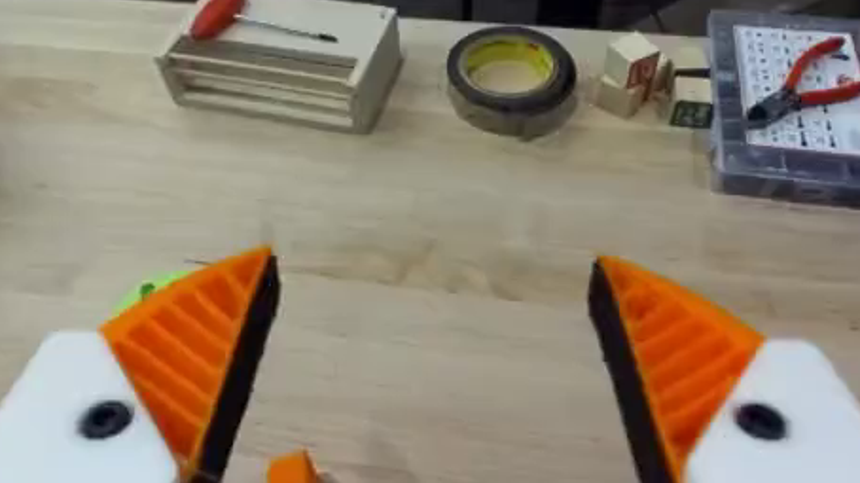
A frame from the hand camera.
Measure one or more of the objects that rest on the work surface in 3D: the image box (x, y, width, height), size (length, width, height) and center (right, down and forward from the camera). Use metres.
roll of tape: [447, 27, 131, 111], [0.115, 0.107, 0.027], [0.069, -0.137, 0.604] m

